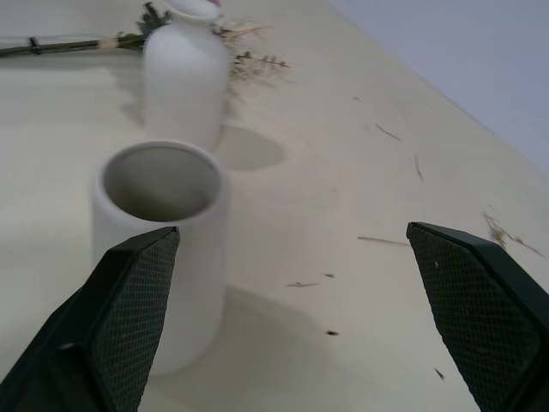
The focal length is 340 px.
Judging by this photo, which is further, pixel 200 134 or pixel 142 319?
pixel 200 134

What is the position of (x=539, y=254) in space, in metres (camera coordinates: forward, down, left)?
(0.345, 0.050, -0.279)

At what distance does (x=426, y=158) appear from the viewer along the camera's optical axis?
428 millimetres

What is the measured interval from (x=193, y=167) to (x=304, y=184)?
0.187 metres

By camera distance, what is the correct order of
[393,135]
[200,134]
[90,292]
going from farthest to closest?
[393,135] > [200,134] > [90,292]

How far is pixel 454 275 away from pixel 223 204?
0.098 m

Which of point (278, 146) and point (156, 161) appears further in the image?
point (278, 146)

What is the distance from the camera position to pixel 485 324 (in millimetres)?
69

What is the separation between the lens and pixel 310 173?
1.147 ft

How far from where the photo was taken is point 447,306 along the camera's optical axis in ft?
0.271

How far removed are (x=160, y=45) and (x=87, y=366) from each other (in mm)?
262

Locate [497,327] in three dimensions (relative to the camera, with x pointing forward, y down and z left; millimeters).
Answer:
(65, 24, -45)

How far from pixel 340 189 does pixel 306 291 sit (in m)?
0.136

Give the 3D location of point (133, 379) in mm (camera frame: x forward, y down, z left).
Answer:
(70, 36, 29)

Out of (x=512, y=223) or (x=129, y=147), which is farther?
(x=512, y=223)

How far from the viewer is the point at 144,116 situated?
35.2cm

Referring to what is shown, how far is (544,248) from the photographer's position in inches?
13.91

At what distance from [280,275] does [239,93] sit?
0.265 m

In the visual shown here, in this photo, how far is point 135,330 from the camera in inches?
2.81

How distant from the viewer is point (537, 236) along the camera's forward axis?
365mm

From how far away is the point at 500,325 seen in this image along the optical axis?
65mm

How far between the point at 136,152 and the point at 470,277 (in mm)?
136

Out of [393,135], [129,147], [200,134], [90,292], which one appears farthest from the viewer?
[393,135]
